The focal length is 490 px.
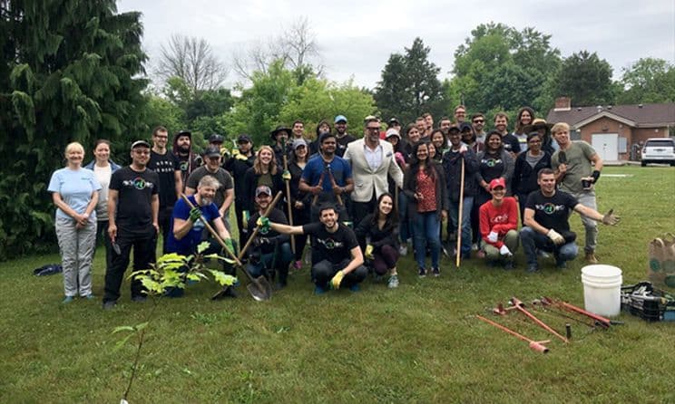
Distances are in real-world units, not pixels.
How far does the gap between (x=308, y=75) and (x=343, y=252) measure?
30520 millimetres

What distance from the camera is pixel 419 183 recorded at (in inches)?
257

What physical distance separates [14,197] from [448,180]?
7.71 m

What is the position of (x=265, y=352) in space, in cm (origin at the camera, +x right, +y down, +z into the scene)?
(-64, 135, 436)

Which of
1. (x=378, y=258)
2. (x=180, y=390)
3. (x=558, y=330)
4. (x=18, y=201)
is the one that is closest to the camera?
(x=180, y=390)

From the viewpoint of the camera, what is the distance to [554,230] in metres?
6.52

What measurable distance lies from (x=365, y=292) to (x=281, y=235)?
4.31 feet

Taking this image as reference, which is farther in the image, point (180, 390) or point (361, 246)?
point (361, 246)

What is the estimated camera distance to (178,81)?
150 feet

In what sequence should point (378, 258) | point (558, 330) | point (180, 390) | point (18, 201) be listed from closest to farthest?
point (180, 390), point (558, 330), point (378, 258), point (18, 201)

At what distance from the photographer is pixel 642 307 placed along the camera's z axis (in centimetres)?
471

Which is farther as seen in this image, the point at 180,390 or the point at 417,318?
the point at 417,318

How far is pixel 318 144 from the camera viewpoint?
773 cm

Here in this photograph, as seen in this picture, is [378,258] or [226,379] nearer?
[226,379]

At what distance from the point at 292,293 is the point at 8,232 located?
244 inches

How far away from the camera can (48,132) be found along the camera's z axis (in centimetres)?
913

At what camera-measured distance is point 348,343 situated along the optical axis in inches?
176

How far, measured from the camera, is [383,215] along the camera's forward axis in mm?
6328

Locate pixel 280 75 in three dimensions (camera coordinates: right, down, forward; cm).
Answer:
(-348, -776, 2989)

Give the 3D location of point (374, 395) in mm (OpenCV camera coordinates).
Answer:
(270, 1425, 3586)

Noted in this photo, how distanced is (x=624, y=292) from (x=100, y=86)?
9262mm

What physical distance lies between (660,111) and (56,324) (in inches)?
1876

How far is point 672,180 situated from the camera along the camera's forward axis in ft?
58.7
